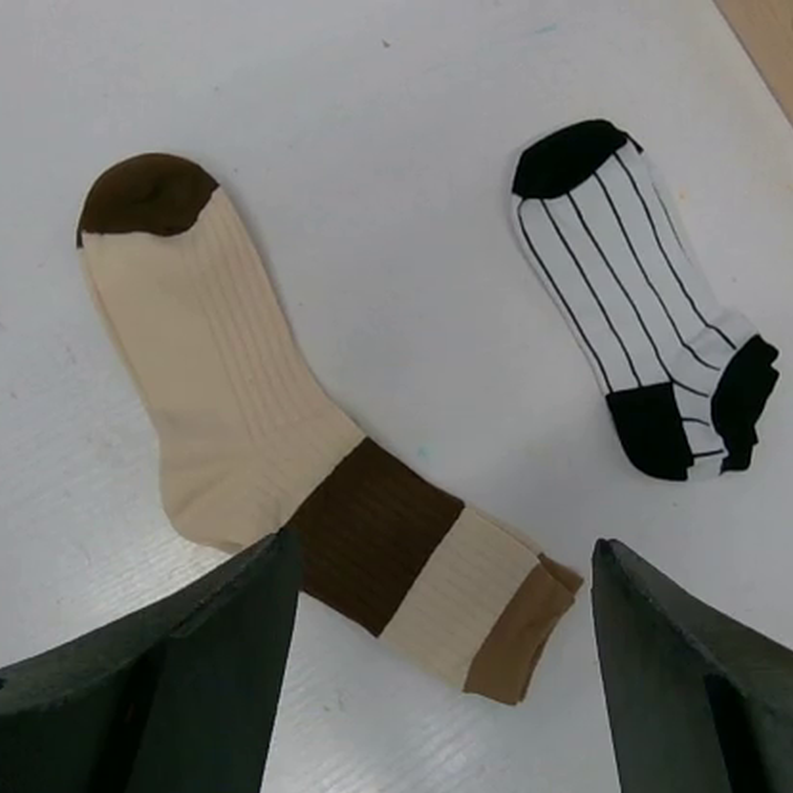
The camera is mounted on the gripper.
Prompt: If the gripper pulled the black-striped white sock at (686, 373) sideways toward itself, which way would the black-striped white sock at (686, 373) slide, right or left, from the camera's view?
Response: left

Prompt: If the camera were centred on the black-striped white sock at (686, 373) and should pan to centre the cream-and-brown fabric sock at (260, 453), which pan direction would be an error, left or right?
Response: right

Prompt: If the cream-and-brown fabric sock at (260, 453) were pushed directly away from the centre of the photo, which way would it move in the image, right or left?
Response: left

